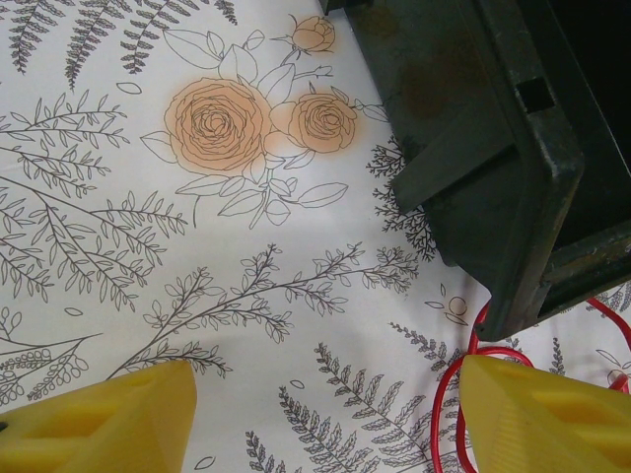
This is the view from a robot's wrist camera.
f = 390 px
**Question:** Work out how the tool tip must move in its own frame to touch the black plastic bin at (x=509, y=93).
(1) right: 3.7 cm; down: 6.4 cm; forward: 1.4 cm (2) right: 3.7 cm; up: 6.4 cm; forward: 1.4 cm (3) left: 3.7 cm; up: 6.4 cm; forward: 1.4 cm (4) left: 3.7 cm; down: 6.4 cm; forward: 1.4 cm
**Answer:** 2

